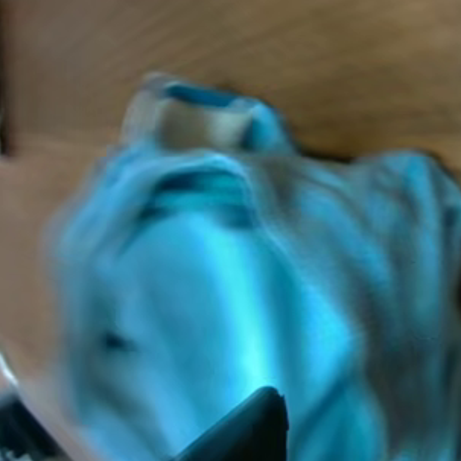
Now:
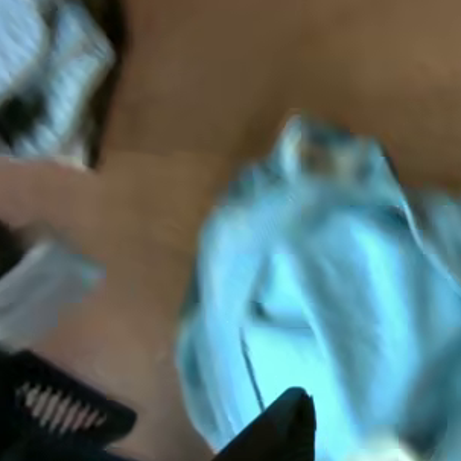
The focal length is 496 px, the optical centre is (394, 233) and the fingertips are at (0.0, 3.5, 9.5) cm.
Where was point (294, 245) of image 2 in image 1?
[120, 251]
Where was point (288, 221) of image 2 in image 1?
[109, 221]
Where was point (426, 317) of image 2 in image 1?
[293, 340]
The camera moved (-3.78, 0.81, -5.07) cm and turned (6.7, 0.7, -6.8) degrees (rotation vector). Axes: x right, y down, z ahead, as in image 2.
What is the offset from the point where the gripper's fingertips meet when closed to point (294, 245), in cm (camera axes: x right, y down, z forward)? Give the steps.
In image 1: (120, 251)
Lens distortion: small
Corrected for the turn = (120, 251) rotated by (-6.7, -0.7, 6.8) degrees = (106, 276)
Shift in x = 106 - 294 = -188 px
Pixels from centre = 106 - 394 = -288 px
Depth = (focal length * move right - pixels from centre * move ahead) / shift = (496 * (-3.78) - (-288) * (-5.07)) / (-188) = (-1874.88 - 1460.16) / (-188) = -3335.04 / (-188) = 17.7 cm
Right of the camera = (x - centre x) * depth / focal length = (294 - 394) * 17.7 / 496 = -3.6 cm
Down from the camera = (y - centre y) * depth / focal length = (245 - 233) * 17.7 / 496 = 0.4 cm
From the fingertips = (right, down, depth) - fingertips = (-3.6, 0.4, 17.7) - (0.0, 3.5, 9.5) = (-3.6, -3.1, 8.2) cm
Would the fingertips close on that exact spot? no
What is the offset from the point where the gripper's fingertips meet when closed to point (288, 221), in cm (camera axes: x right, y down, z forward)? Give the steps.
In image 1: (109, 221)
Lens distortion: small
Corrected for the turn = (109, 221) rotated by (-6.7, -0.7, 6.8) degrees = (101, 245)
Shift in x = 101 - 288 = -187 px
Pixels from centre = 101 - 394 = -293 px
Depth = (focal length * move right - pixels from centre * move ahead) / shift = (496 * (-3.78) - (-293) * (-5.07)) / (-187) = (-1874.88 - 1485.51) / (-187) = -3360.39 / (-187) = 18.0 cm
Right of the camera = (x - centre x) * depth / focal length = (288 - 394) * 18.0 / 496 = -3.8 cm
Down from the camera = (y - centre y) * depth / focal length = (221 - 233) * 18.0 / 496 = -0.4 cm
From the fingertips = (right, down, depth) - fingertips = (-3.8, -0.4, 18.0) - (0.0, 3.5, 9.5) = (-3.8, -3.9, 8.5) cm
Would the fingertips close on that exact spot? no
